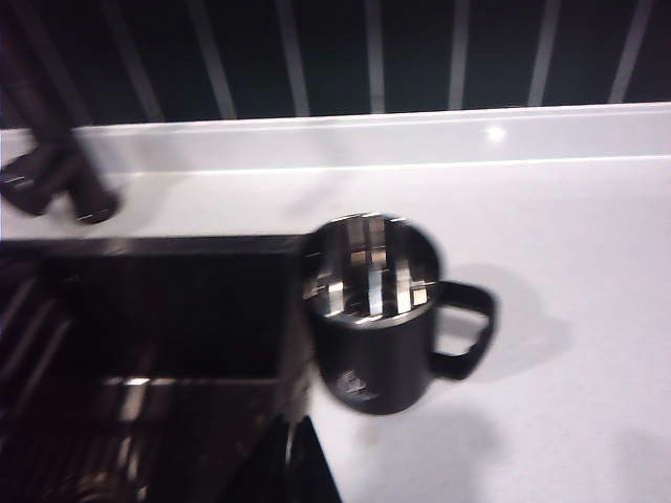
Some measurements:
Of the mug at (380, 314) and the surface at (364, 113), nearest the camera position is the mug at (380, 314).
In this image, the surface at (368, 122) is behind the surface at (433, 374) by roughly 16.2 centimetres.
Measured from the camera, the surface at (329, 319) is 24.8 centimetres away.
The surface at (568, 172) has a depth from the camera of 48.7 centimetres.
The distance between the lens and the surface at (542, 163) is 49.9 centimetres.
